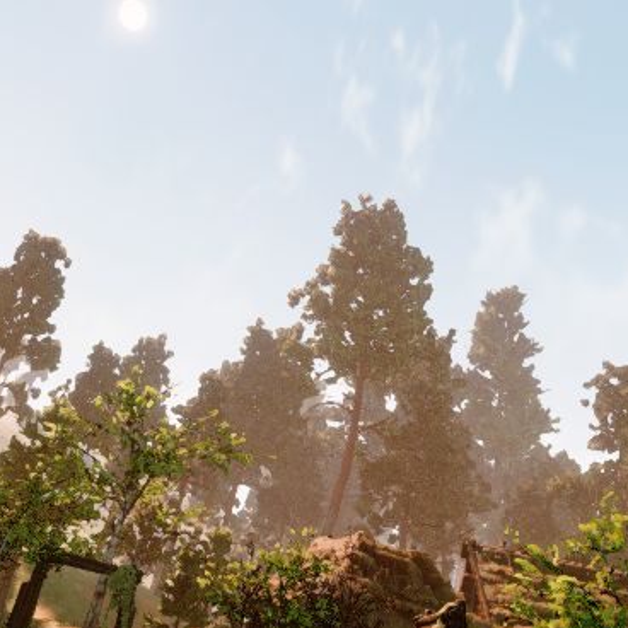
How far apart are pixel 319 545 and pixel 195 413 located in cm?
3887

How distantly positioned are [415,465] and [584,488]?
1807 centimetres

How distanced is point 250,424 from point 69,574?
3289 cm

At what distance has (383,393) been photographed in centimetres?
7035

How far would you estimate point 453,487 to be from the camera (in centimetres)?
6429

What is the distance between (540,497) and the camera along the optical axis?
6322 cm

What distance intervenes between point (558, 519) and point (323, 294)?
1794 inches

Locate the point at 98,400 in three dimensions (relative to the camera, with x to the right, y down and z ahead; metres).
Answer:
(-10.88, 4.39, 25.79)

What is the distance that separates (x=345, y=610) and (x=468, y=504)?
51.1 meters

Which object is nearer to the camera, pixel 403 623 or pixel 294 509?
pixel 403 623

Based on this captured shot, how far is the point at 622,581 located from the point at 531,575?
380cm

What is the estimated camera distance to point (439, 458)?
54.5 meters

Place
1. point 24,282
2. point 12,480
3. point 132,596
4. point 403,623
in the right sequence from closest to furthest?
point 403,623 → point 132,596 → point 12,480 → point 24,282

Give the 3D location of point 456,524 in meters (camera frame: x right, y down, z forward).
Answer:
(15.72, 24.20, 62.26)

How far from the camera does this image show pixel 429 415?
60.3 metres

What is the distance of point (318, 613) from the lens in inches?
583

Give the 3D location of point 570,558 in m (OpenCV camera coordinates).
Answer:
(16.74, 16.52, 37.42)

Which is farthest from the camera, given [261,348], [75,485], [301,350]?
[261,348]

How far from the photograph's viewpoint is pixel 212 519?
69.2m

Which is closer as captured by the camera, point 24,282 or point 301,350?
point 24,282

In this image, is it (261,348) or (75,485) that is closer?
(75,485)

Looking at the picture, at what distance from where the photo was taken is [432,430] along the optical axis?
2355 inches

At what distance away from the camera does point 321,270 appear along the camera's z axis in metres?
69.6
